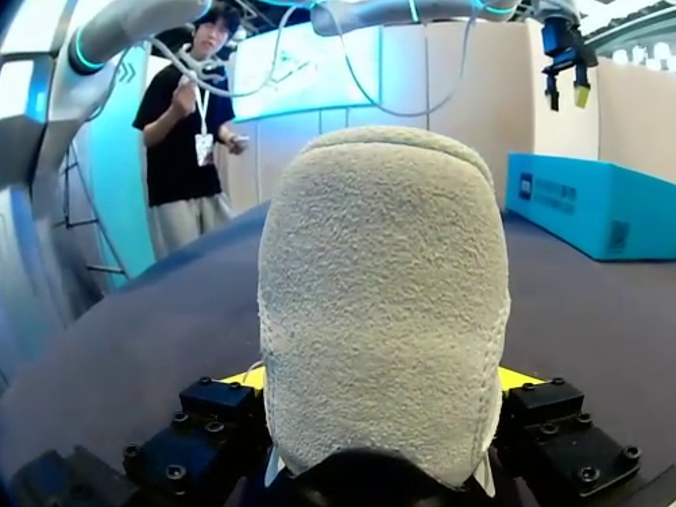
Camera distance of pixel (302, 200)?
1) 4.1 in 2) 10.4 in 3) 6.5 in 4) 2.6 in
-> 4) 2.6 in
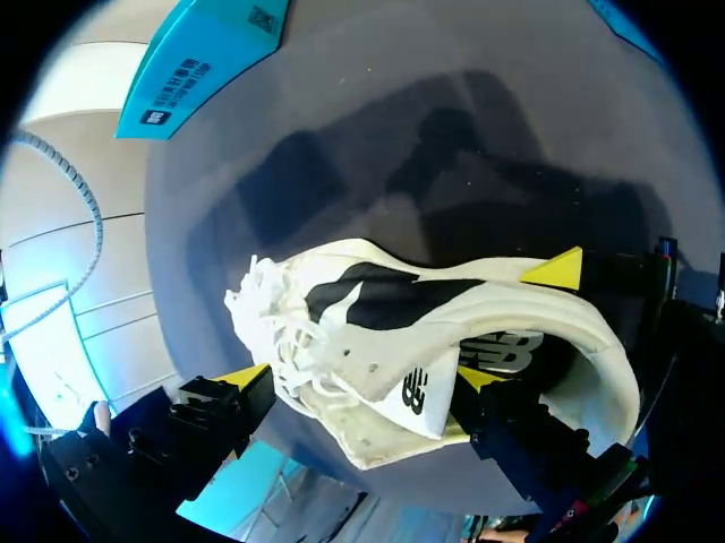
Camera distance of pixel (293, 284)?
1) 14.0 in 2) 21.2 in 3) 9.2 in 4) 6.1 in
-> 4) 6.1 in
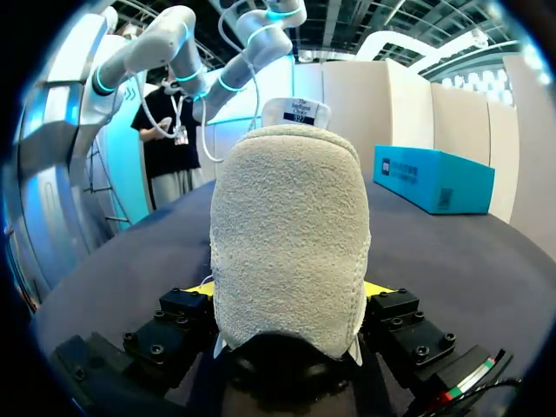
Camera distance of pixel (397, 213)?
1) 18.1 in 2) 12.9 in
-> 2) 12.9 in
